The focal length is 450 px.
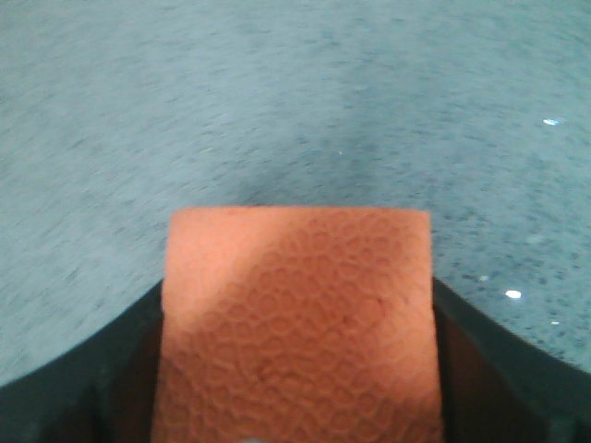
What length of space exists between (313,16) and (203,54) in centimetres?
6.5

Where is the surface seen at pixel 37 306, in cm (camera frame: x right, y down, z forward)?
(-12.9, 5.2, 22.9)

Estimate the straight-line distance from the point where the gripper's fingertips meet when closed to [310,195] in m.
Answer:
0.115

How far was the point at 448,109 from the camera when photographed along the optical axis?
22.7cm

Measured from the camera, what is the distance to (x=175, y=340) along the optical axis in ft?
0.274

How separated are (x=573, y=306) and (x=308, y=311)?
0.157 metres

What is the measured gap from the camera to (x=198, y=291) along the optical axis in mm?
95

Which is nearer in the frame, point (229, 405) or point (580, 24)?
point (229, 405)

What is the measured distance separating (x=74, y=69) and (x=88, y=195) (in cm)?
7.9

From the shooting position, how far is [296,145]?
234mm

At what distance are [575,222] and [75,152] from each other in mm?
252

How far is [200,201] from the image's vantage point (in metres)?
0.232

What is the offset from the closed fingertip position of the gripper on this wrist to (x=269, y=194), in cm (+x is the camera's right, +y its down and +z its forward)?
(-1.3, -3.7, 11.2)

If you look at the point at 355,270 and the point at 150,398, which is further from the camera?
the point at 355,270

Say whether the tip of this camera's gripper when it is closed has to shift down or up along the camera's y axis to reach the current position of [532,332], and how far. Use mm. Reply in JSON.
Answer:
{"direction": "down", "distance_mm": 22}

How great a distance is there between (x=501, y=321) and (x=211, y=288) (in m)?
0.152

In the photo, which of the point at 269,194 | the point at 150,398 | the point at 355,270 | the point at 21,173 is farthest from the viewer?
the point at 21,173

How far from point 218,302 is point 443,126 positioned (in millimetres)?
169

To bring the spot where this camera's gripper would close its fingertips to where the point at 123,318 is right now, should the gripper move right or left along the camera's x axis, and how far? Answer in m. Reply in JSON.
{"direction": "left", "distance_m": 0.033}

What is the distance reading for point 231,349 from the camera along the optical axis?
8.9cm

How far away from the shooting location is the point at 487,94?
0.227 m

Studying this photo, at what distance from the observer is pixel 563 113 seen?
21.9 centimetres

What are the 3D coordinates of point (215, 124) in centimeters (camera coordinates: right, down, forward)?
(-4.3, -4.2, 24.3)

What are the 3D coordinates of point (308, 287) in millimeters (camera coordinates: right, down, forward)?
(3, 17, 94)

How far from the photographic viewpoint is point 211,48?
0.256 meters

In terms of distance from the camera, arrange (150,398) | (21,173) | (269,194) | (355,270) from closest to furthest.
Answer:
(150,398) < (355,270) < (269,194) < (21,173)

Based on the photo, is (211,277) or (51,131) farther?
(51,131)
